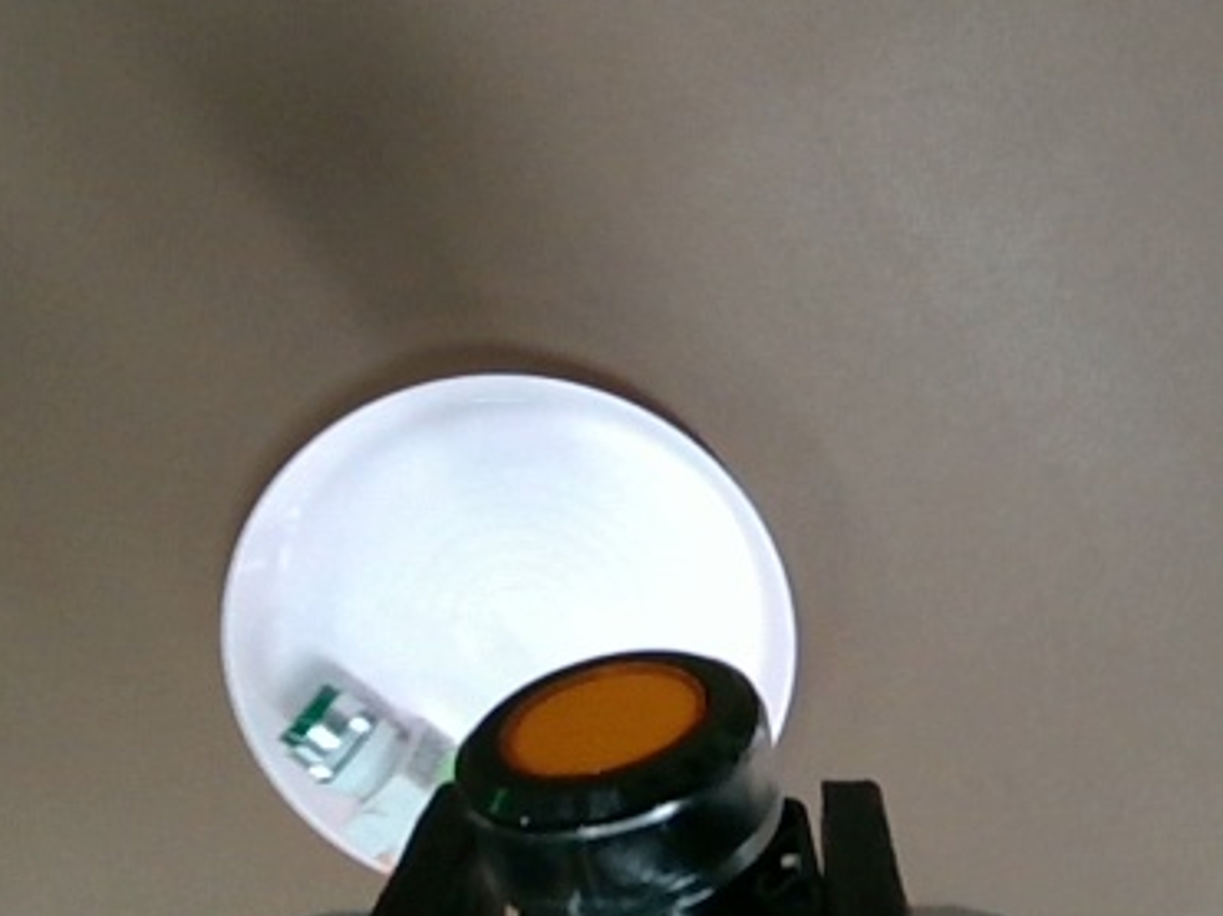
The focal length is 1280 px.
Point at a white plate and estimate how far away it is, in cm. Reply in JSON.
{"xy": [492, 528], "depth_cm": 41.7}
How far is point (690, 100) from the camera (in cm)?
39.4
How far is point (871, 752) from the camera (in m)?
0.442
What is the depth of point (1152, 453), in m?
0.422
